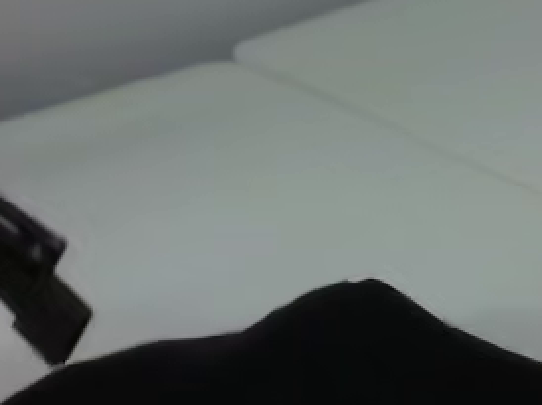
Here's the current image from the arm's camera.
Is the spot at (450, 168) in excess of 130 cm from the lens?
nope
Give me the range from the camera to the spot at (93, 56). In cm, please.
83.6 cm
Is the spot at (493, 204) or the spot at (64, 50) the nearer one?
the spot at (493, 204)
